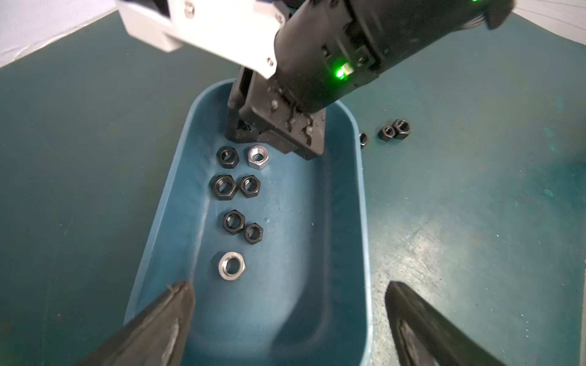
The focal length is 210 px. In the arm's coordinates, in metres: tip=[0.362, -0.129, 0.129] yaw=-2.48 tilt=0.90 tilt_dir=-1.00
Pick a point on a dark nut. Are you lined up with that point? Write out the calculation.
Dark nut: pixel (233, 223)
Going straight down, the gripper lands at: (277, 284)
Error right in the image ≈ -0.047 m
Error up in the image ≈ 0.055 m
Image right, in the arm's axes = (cos(yaw), sin(yaw)) = (cos(-2.48), sin(-2.48)) = (-0.789, -0.614)
Image up, in the arm's axes = (-sin(yaw), cos(yaw)) = (0.614, -0.789)
Move = error right × image right + error up × image up = -0.047 × (-0.789, -0.614) + 0.055 × (0.614, -0.789) = (0.071, -0.015) m
New position = tip + move = (0.362, -0.129) + (0.071, -0.015) = (0.433, -0.144) m
Distance to move = √(0.071² + (-0.015)²) = 0.073 m
Lined up (within 0.02 m)? 0.073 ≥ 0.02, so no
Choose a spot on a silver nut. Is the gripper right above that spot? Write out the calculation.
Silver nut: pixel (257, 151)
Going straight down, the gripper lands at: (277, 284)
Error right in the image ≈ -0.026 m
Error up in the image ≈ 0.134 m
Image right, in the arm's axes = (cos(yaw), sin(yaw)) = (cos(-2.48), sin(-2.48)) = (-0.789, -0.614)
Image up, in the arm's axes = (-sin(yaw), cos(yaw)) = (0.614, -0.789)
Move = error right × image right + error up × image up = -0.026 × (-0.789, -0.614) + 0.134 × (0.614, -0.789) = (0.103, -0.090) m
New position = tip + move = (0.362, -0.129) + (0.103, -0.090) = (0.465, -0.219) m
Distance to move = √(0.103² + (-0.090)²) = 0.137 m
Lined up (within 0.02 m)? 0.137 ≥ 0.02, so no
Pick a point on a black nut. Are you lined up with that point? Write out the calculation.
Black nut: pixel (249, 183)
Going straight down, the gripper lands at: (277, 284)
Error right in the image ≈ -0.033 m
Error up in the image ≈ 0.096 m
Image right, in the arm's axes = (cos(yaw), sin(yaw)) = (cos(-2.48), sin(-2.48)) = (-0.789, -0.614)
Image up, in the arm's axes = (-sin(yaw), cos(yaw)) = (0.614, -0.789)
Move = error right × image right + error up × image up = -0.033 × (-0.789, -0.614) + 0.096 × (0.614, -0.789) = (0.085, -0.055) m
New position = tip + move = (0.362, -0.129) + (0.085, -0.055) = (0.447, -0.184) m
Distance to move = √(0.085² + (-0.055)²) = 0.101 m
Lined up (within 0.02 m)? 0.101 ≥ 0.02, so no
